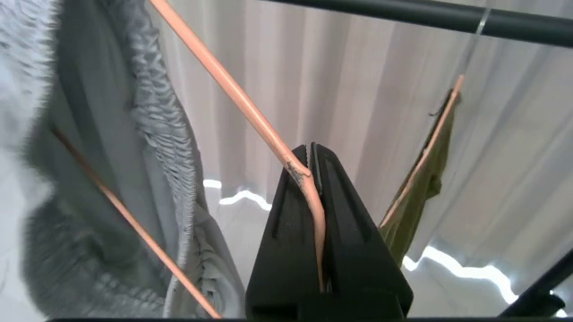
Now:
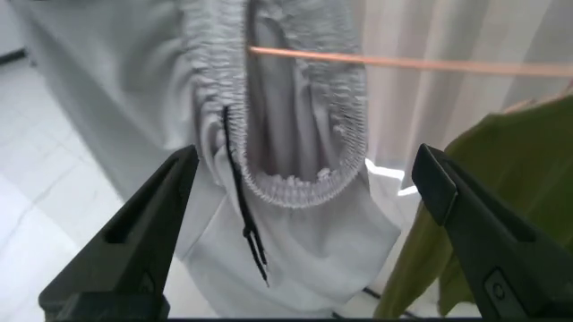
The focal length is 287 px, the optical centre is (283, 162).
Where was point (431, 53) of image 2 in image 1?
[304, 100]
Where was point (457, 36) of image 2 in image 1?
[323, 87]
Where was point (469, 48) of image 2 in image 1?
[333, 98]
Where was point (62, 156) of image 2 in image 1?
out of view
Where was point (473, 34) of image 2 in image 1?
[334, 87]
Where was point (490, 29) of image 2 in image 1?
[346, 84]
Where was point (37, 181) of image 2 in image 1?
out of view
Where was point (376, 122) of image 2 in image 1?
[264, 161]
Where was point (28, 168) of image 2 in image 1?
out of view
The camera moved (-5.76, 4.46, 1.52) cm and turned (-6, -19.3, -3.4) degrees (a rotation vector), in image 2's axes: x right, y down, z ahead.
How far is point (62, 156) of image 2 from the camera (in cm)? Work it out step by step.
In image 1: out of view, so can't triangulate
Depth ≈ 179.5 cm
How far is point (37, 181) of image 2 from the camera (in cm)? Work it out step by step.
In image 1: out of view, so can't triangulate
Depth ≈ 163.8 cm
